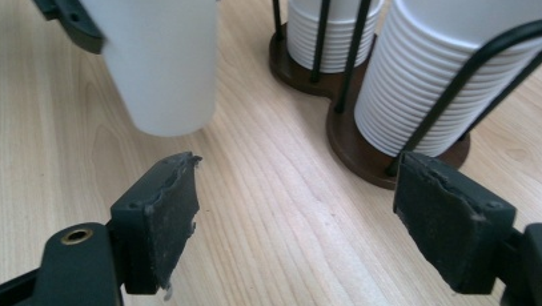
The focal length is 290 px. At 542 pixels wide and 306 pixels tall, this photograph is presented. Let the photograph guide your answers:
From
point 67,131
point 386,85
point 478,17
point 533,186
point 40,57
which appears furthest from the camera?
point 40,57

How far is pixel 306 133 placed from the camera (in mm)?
234

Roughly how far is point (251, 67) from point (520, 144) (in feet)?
0.761

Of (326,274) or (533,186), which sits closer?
(326,274)

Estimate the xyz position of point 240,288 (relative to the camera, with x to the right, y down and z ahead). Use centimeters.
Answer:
(-1.9, 8.3, 17.5)

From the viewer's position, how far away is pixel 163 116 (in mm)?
163

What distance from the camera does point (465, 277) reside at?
0.069 m

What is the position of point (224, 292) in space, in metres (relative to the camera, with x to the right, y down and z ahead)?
(-0.028, 0.085, 0.175)

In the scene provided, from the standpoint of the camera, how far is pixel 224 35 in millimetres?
305

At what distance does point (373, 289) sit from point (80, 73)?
314mm

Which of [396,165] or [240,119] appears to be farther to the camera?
[240,119]

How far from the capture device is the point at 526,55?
5.20 inches

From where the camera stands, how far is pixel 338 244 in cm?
18.7

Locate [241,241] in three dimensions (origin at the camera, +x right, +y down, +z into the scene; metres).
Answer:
(-0.019, 0.059, 0.190)

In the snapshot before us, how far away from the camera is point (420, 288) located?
171mm

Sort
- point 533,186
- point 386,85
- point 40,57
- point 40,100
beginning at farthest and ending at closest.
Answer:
1. point 40,57
2. point 40,100
3. point 533,186
4. point 386,85

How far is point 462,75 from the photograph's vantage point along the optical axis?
4.50 inches

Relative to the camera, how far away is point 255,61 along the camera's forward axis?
0.920ft

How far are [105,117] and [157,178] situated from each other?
208 millimetres

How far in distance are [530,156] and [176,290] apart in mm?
270

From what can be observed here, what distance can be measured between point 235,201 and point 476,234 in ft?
0.521

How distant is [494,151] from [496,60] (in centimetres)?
12.1

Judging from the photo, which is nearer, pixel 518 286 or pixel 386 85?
pixel 518 286
